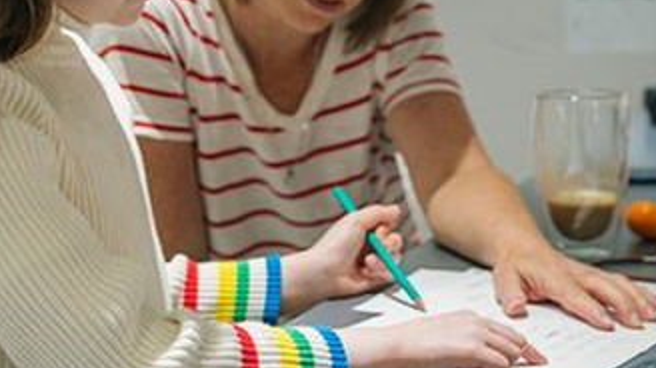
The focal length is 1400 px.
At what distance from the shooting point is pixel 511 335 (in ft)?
3.24

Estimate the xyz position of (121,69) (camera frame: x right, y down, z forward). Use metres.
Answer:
(-0.22, -0.13, 1.55)

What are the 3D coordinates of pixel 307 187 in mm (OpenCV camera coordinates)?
(-25, 3, 1707)

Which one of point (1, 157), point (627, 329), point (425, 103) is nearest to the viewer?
point (1, 157)

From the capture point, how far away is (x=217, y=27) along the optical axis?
5.36ft

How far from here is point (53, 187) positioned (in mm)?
918

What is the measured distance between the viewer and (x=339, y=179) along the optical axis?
1712mm

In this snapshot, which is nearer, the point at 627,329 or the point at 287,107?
the point at 627,329

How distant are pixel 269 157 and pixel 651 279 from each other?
55 centimetres

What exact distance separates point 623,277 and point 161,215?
0.58m

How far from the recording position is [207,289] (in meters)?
1.23

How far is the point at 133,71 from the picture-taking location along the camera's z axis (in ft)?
5.10

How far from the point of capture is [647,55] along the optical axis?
239 cm

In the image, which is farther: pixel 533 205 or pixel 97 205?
pixel 533 205

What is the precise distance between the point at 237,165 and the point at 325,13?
219mm

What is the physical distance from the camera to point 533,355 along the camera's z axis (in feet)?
3.29

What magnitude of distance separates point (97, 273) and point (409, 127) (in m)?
0.78

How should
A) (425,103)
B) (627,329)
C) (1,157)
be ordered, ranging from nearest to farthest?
(1,157), (627,329), (425,103)

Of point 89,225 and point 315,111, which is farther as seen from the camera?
point 315,111

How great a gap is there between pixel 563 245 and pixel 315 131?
0.40 meters

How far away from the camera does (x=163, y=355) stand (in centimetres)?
90

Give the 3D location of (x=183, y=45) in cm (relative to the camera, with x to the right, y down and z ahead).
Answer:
(-16, -16, 161)

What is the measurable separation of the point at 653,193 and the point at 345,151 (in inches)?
14.8
